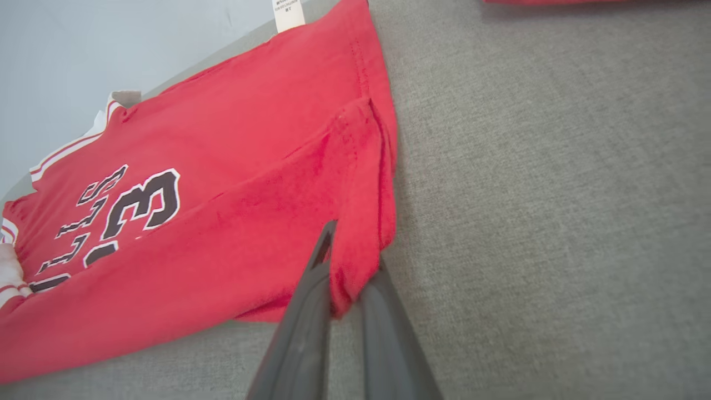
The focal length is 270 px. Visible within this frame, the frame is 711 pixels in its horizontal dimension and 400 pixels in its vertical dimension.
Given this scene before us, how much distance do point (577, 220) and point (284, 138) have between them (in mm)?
145

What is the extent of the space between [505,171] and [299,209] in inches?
3.65

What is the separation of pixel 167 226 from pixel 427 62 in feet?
0.564

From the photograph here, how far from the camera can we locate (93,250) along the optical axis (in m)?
0.175

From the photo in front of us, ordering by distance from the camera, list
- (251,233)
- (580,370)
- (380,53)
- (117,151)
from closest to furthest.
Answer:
(580,370) → (251,233) → (380,53) → (117,151)

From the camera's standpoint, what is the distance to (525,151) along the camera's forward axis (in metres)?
0.113

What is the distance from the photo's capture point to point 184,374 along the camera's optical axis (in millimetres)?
125

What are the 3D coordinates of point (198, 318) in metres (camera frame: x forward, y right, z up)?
(0.125, -0.073, -0.045)

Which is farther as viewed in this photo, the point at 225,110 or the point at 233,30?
the point at 233,30

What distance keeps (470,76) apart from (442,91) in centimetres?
1.6

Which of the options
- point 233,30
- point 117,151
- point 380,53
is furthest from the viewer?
point 233,30

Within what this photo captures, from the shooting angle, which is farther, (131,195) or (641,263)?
(131,195)

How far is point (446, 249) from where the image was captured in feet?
0.351

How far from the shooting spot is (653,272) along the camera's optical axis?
0.268 ft

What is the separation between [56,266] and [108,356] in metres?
0.096

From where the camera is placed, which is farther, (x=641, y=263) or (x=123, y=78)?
(x=123, y=78)

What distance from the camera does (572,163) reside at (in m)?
0.105

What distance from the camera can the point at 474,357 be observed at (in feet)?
0.292

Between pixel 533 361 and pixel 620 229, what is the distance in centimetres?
5.4

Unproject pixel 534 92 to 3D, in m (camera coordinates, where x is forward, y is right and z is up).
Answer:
(0.124, 0.083, 0.060)

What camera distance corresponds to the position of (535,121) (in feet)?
0.385

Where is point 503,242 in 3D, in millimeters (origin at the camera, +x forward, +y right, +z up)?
(101, 55, -8)

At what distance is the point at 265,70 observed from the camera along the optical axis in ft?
0.648
